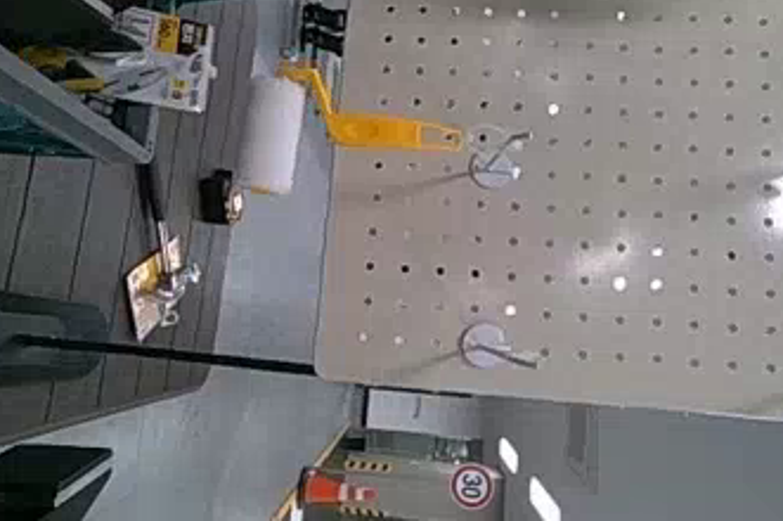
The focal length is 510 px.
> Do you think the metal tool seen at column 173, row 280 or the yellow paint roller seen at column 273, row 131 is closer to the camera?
The yellow paint roller.
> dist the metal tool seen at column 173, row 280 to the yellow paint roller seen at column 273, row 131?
Approximately 447 millimeters.
